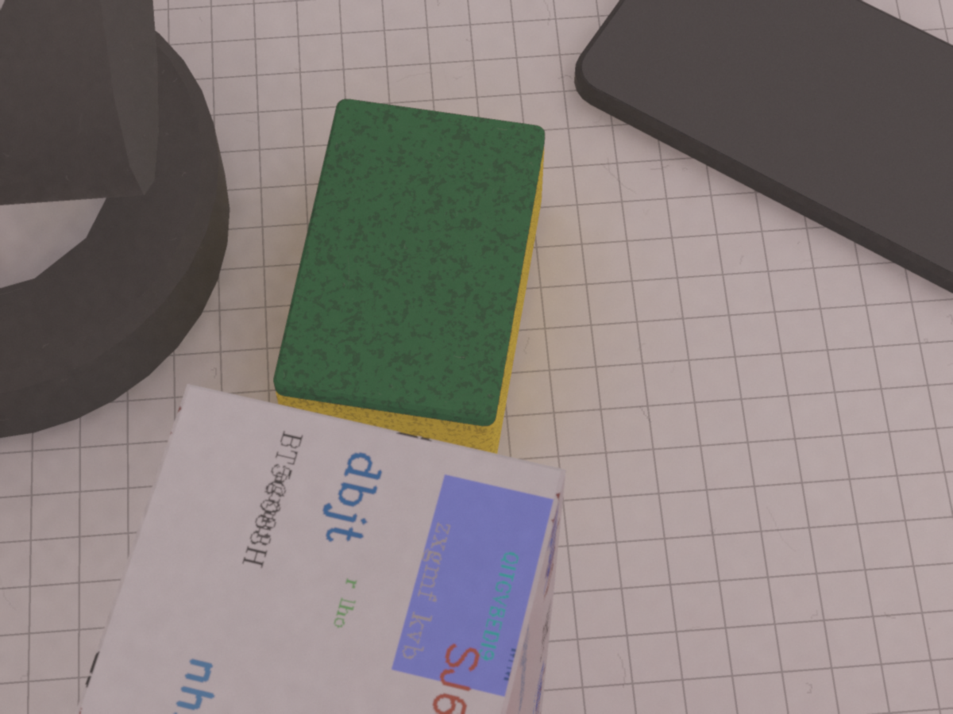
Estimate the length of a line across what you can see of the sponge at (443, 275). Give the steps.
Real size ≈ 5.9 cm
Opposite edges: (303, 251), (525, 290)
Apparent size = √((525 - 303)² + (290 - 251)²) = 225 px
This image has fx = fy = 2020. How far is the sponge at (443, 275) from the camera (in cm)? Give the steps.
Depth = focal length · real size / apparent size = 2020 · 5.9 / 225 = 53.0 cm
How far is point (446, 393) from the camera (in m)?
0.508
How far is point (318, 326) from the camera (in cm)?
51.6
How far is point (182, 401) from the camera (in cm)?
35.6
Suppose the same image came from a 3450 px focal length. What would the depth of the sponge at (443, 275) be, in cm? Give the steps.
Depth = focal length · real size / apparent size = 3450 · 5.9 / 225 = 90.5 cm
